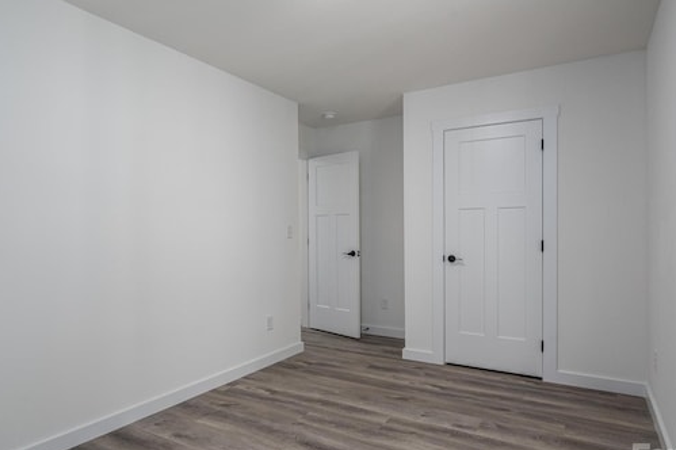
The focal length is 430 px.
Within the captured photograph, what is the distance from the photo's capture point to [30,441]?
224cm

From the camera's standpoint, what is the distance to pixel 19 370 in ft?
7.25

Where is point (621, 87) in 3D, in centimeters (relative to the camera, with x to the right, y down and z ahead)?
(209, -101, 320)

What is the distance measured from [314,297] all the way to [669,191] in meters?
3.86

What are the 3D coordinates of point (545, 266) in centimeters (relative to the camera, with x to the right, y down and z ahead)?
(167, 33, 345)

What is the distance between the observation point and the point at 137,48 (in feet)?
9.46

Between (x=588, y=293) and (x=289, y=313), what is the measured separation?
261 centimetres

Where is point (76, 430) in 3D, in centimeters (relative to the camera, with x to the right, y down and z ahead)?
(-150, 117, 244)

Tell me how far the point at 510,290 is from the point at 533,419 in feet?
3.75

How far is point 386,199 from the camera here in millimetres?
5034

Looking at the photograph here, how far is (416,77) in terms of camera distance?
12.1ft

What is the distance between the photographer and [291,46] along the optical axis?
3071 mm

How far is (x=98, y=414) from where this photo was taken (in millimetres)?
2575

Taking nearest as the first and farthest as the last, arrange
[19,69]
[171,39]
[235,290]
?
[19,69], [171,39], [235,290]

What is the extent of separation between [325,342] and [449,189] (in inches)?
85.2

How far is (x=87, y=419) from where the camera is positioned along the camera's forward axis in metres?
2.51

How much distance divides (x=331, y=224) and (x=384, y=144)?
1.12 m

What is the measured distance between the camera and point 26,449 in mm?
2213

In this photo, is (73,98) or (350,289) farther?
(350,289)

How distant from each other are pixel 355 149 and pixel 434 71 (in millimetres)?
1787

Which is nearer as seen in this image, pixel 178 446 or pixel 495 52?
pixel 178 446

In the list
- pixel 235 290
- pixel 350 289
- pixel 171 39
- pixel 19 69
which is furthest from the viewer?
pixel 350 289

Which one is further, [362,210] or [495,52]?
[362,210]
